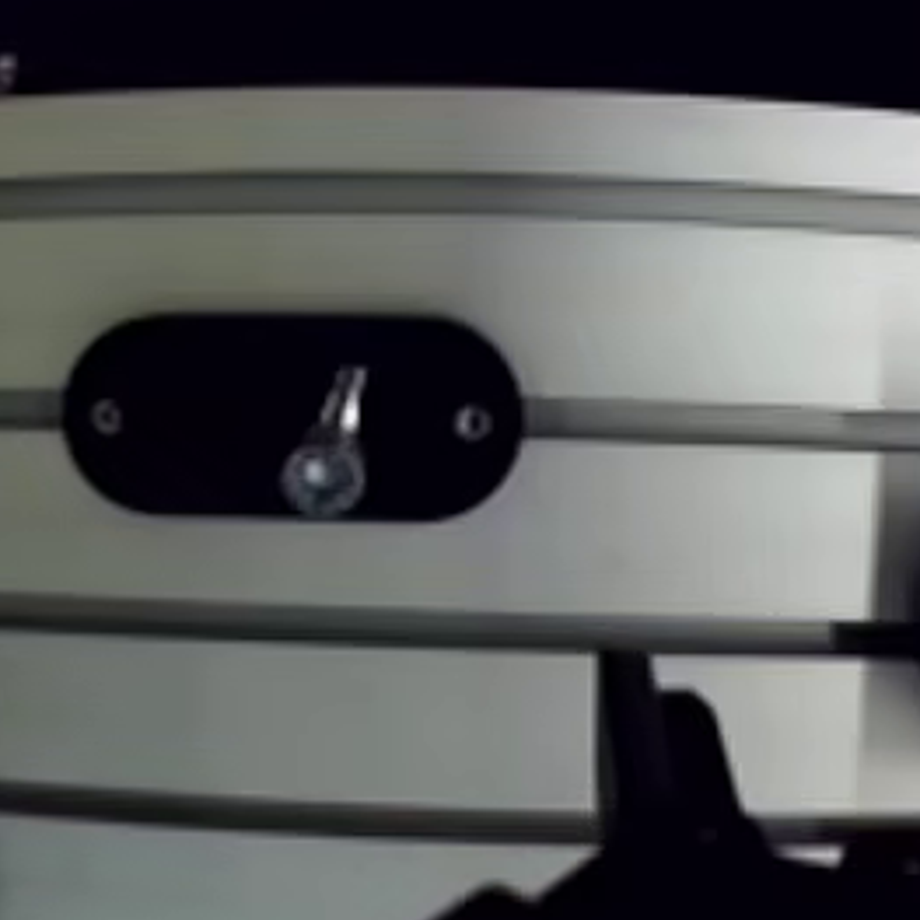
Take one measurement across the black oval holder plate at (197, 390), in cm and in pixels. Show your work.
Actual size ≈ 10.3 cm
Edges: (64, 418), (522, 418)
Size in the image = 522 - 64 = 458 px
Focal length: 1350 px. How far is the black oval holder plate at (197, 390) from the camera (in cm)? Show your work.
Depth = focal length · actual size / size in the image = 1350 · 10.3 / 458 = 30.4 cm
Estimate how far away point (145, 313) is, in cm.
29.3
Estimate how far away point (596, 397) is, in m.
0.300
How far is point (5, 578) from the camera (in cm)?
31.1
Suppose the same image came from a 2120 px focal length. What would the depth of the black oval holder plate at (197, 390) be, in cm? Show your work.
Depth = focal length · actual size / size in the image = 2120 · 10.3 / 458 = 47.7 cm
